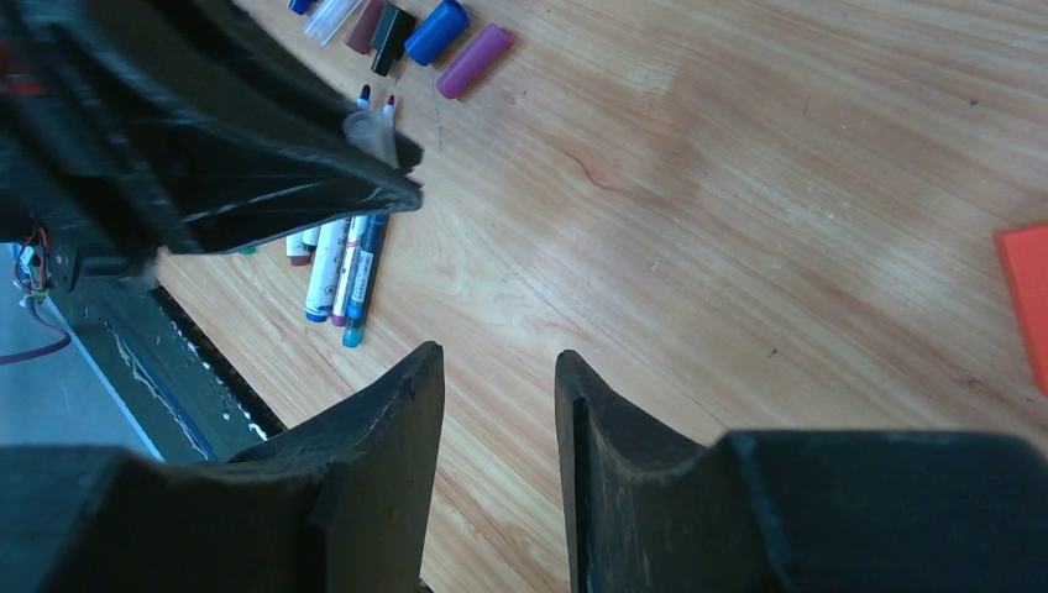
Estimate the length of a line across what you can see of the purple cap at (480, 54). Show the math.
Actual span ≈ 4.1 cm
Edges: (442, 93), (504, 30)
Apparent span = sqrt((504 - 442)^2 + (93 - 30)^2) = 88 px
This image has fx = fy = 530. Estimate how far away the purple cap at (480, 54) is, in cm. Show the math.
Depth = focal length * actual span / apparent span = 530 * 4.1 / 88 = 24.7 cm
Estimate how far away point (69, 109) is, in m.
0.115
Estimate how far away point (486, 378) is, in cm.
27.0
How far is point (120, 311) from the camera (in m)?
0.468
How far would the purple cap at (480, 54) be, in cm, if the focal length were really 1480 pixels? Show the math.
Depth = focal length * actual span / apparent span = 1480 * 4.1 / 88 = 69.0 cm
